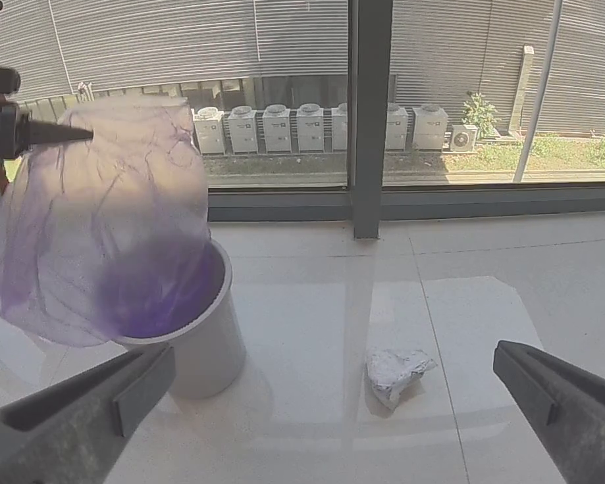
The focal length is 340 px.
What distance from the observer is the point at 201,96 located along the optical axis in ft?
2.758

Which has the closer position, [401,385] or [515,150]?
[401,385]

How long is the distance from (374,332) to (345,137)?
50.1 centimetres

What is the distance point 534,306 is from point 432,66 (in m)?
0.620

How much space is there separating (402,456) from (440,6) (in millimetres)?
905

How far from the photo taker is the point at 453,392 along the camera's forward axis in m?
0.568

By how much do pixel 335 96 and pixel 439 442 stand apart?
774 mm

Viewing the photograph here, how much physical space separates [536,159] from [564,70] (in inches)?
11.04

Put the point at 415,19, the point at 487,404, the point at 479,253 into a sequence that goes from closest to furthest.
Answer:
the point at 487,404 → the point at 415,19 → the point at 479,253

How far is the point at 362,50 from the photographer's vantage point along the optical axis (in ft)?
1.864

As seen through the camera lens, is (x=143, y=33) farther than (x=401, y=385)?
Yes

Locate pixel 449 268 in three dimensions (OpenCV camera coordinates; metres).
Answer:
(0.351, 0.072, 0.789)

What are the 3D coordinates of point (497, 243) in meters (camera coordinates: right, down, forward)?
(0.515, 0.018, 0.830)

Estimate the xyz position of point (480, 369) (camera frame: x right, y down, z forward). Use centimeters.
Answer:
(32.9, 25.1, 59.1)

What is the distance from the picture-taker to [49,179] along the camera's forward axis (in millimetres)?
313

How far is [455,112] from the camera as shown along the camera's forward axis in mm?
802

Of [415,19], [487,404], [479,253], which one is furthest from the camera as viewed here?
[479,253]

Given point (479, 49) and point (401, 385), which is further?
point (479, 49)

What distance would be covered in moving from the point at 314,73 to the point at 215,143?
0.343m

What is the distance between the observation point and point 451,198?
3.002 feet

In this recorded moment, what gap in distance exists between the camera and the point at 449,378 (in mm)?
590

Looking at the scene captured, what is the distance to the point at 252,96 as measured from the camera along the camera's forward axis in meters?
0.829

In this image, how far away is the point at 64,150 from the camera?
31.6 cm
